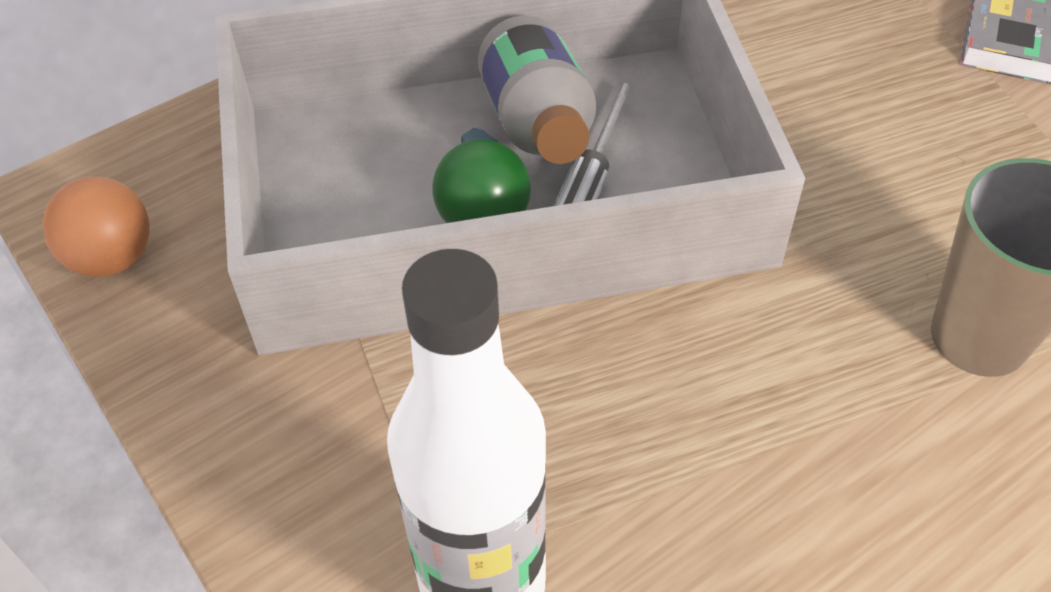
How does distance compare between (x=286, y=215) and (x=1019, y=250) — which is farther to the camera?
(x=286, y=215)

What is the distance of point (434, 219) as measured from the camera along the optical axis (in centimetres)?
67.0

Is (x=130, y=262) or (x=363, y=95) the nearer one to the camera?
(x=130, y=262)

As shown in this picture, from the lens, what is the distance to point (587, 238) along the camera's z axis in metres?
0.592

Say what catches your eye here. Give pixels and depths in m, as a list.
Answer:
- cup (991, 285): 0.539 m
- ball (95, 226): 0.611 m

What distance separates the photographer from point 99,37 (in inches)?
40.98

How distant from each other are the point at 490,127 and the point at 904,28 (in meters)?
0.299

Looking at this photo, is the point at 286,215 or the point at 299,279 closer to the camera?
the point at 299,279

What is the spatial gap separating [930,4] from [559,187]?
0.316 m

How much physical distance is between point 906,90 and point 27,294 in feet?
4.873

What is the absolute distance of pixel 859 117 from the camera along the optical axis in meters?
0.721

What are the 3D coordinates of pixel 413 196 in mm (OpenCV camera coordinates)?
(-68, -60, 681)

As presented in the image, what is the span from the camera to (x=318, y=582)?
21.16 inches

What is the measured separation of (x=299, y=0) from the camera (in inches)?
45.35

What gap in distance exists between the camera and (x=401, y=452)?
41.0 cm

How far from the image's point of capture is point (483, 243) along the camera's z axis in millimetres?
579

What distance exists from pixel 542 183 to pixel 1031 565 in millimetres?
339

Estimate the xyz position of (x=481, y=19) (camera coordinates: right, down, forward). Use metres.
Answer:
(-0.028, -0.174, 0.707)
